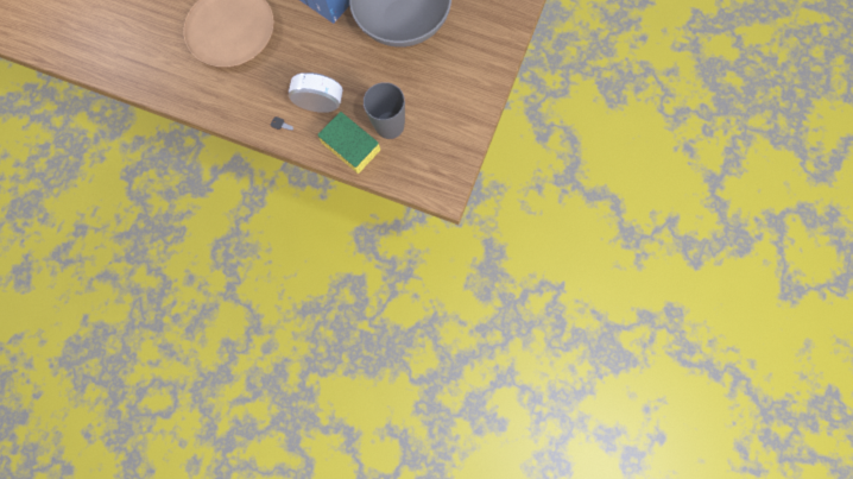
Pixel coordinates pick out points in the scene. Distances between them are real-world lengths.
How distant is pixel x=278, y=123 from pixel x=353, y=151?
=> 15 cm.
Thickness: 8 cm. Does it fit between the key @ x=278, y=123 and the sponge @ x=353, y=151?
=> No.
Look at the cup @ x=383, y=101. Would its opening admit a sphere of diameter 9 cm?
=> No.
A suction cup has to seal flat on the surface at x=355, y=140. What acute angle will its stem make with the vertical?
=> 0°.
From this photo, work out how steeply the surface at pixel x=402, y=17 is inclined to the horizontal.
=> 0°.
